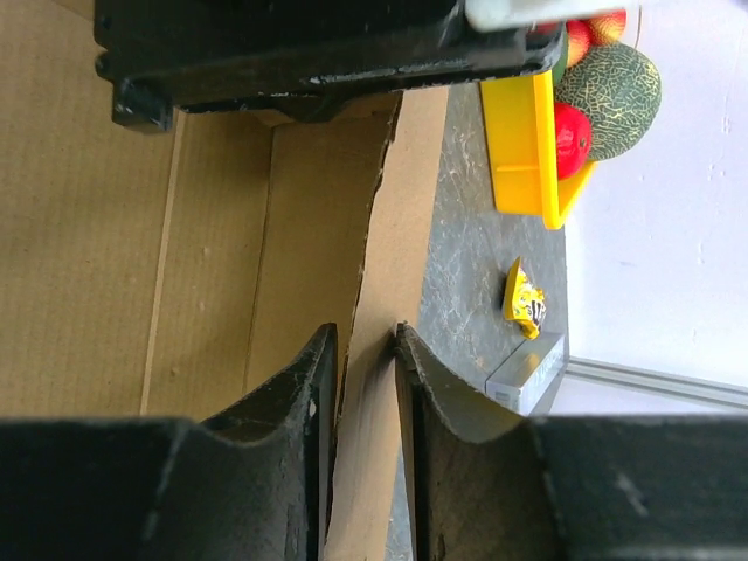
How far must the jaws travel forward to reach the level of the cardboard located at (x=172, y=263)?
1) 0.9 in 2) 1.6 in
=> 2)
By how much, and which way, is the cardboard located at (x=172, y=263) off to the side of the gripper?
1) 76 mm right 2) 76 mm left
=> 2)
